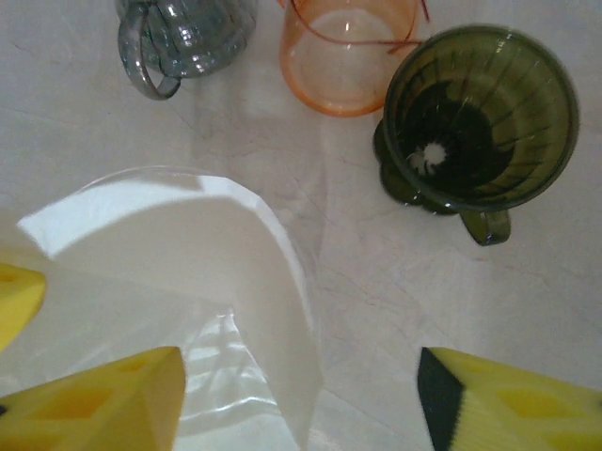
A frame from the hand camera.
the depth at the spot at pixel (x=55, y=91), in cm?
31.2 cm

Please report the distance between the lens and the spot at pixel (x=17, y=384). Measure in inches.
11.5 in

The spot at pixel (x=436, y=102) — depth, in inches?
9.8 in

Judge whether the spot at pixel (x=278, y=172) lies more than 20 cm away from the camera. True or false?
true

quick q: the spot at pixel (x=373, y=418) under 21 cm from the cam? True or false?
false

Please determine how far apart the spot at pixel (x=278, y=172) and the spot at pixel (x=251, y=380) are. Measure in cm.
16.2 cm

